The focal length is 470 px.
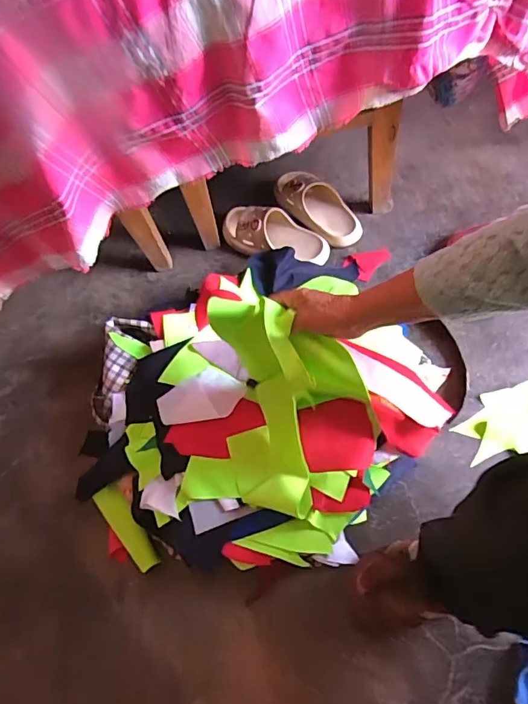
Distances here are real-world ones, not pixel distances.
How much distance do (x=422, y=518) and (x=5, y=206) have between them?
77.1 centimetres

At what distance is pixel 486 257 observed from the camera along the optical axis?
397mm

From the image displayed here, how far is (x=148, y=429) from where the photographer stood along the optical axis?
71.4 cm

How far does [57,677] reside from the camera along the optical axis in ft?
2.12

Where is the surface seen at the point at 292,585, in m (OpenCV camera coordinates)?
(0.044, 0.321, 0.669)

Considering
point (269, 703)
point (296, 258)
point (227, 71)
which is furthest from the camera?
point (296, 258)

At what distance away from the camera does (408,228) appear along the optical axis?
899 mm

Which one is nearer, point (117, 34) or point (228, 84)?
point (117, 34)

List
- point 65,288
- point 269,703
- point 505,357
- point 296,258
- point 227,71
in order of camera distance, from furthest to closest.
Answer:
1. point 65,288
2. point 296,258
3. point 505,357
4. point 269,703
5. point 227,71

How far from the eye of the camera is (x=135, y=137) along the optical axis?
57.3 centimetres

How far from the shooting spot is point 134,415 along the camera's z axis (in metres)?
0.74

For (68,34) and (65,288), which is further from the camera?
(65,288)

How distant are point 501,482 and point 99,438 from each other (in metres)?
0.67

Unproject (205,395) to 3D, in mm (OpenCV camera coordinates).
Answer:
(-84, 62, 712)

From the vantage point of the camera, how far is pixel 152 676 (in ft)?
2.13

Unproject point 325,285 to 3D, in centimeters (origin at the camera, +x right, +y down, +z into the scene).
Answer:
(10.7, -11.5, 78.2)

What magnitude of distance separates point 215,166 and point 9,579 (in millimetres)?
645

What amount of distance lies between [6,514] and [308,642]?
19.03 inches

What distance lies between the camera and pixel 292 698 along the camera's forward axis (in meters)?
0.61

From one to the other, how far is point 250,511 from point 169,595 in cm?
16.0

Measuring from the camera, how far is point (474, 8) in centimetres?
47.1

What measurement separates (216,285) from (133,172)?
233 mm

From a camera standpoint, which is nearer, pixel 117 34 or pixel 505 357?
pixel 117 34
